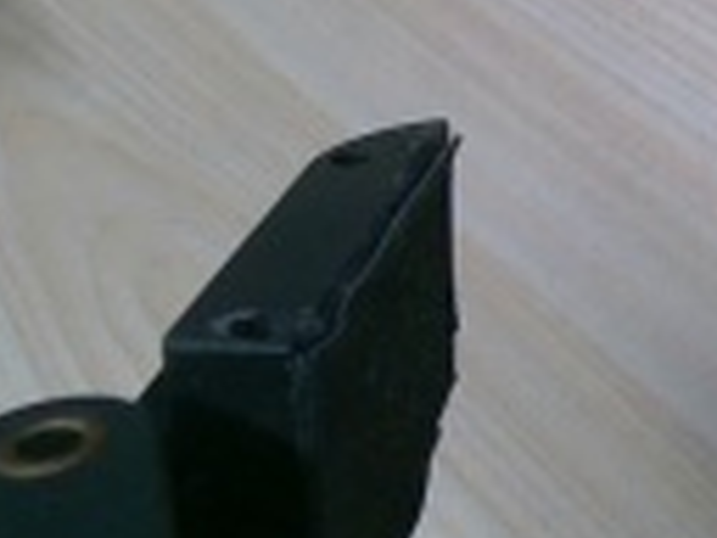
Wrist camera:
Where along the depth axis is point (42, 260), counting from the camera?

Close to 8.4 inches.

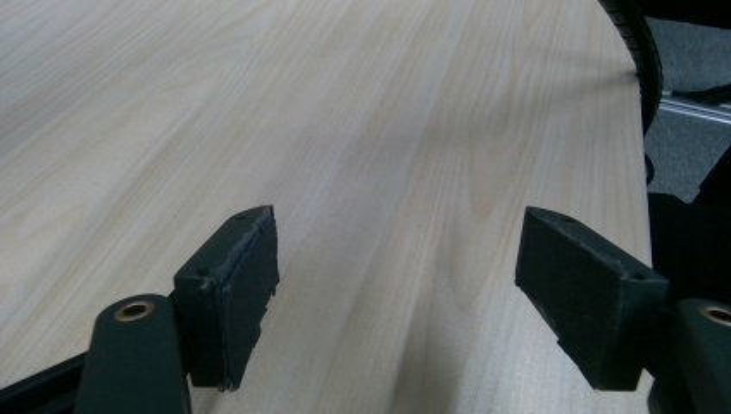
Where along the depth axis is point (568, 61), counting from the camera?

Close to 8.8 inches.

